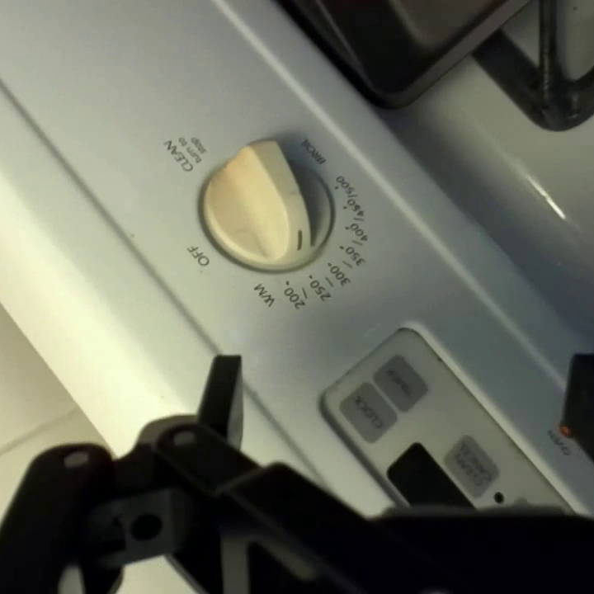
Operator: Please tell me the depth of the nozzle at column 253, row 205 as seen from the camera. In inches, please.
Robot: Somewhere near 8.9in.
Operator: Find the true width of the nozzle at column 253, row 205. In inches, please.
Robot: Just about 2.0in.
